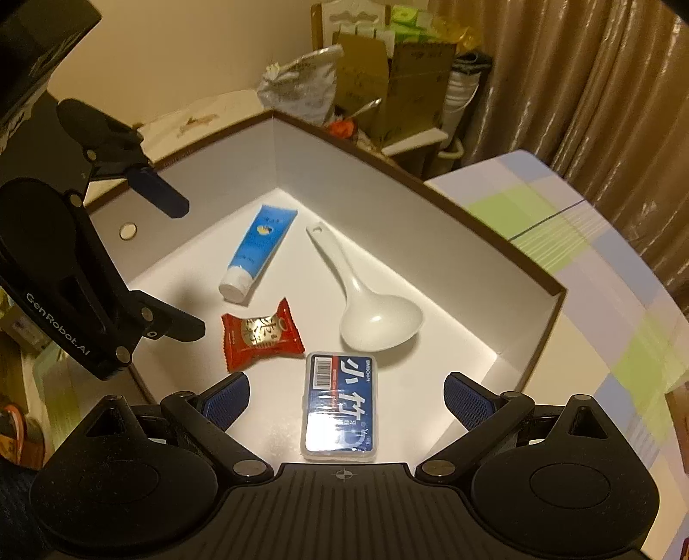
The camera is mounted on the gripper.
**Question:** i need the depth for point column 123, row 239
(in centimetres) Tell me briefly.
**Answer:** Roughly 26.6 cm.

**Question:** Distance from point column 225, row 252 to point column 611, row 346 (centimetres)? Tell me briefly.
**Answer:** Approximately 47.9 cm.

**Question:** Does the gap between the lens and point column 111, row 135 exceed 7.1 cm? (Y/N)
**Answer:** Y

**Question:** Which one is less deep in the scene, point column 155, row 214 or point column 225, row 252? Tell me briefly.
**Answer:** Point column 155, row 214 is the nearer one.

